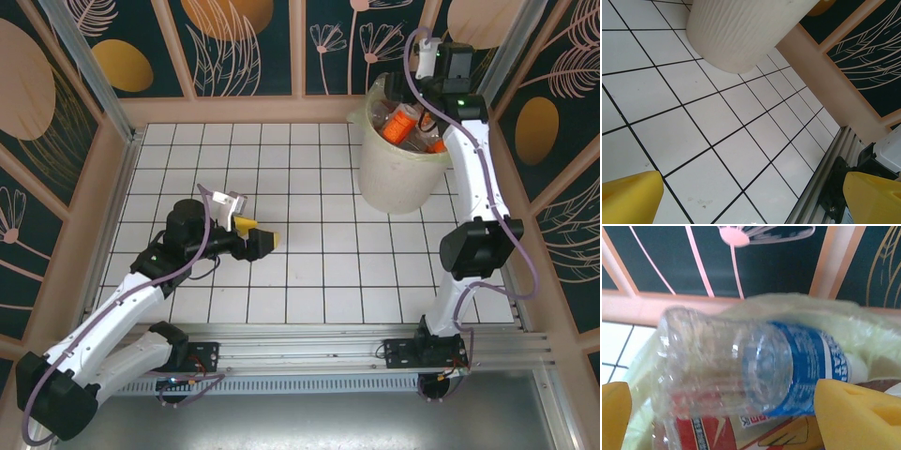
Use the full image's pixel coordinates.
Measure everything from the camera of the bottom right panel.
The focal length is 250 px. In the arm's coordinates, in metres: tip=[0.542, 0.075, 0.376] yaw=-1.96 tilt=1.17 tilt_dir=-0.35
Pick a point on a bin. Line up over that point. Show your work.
Bin: at (870, 328)
Going straight down, the gripper lands at: (734, 443)
Offset right in the image ≈ 0.101 m
Offset up in the image ≈ 0.063 m
Image right, in the arm's axes = (cos(yaw), sin(yaw)) = (cos(-1.96), sin(-1.96)) = (-0.379, -0.925)
Image up, in the arm's axes = (-sin(yaw), cos(yaw)) = (0.925, -0.379)
Move = offset right · image right + offset up · image up = 0.101 · (-0.379, -0.925) + 0.063 · (0.925, -0.379) = (0.020, -0.117) m
New position = tip + move = (0.542, 0.075) + (0.020, -0.117) = (0.562, -0.042) m
Length of the move = √(0.020² + (-0.117)²) = 0.119 m
Lined up before the move (within 0.02 m)? 0.119 ≥ 0.02, so no
